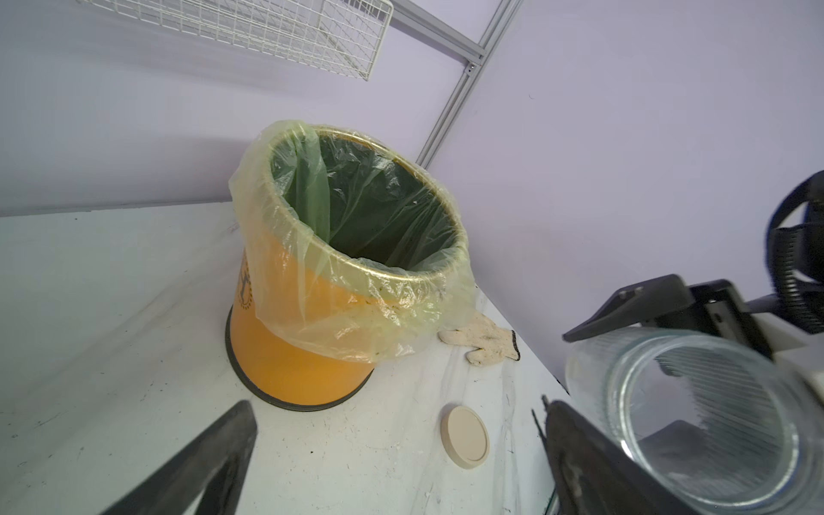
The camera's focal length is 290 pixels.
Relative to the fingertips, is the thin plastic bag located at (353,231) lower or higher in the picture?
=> In the picture, the thin plastic bag located at (353,231) appears higher than the fingertips.
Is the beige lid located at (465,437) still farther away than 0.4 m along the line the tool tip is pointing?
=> no
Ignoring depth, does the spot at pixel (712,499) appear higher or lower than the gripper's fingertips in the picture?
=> The spot at pixel (712,499) is lower in the picture.
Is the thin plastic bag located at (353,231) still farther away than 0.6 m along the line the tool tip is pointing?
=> no
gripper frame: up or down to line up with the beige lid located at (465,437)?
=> In the gripper frame, the vertical direction toward the beige lid located at (465,437) is down.
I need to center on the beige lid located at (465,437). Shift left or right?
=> My answer: right.
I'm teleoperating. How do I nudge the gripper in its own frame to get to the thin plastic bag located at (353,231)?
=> You'd move 0.083 m left, 0.090 m down and 0.363 m forward.
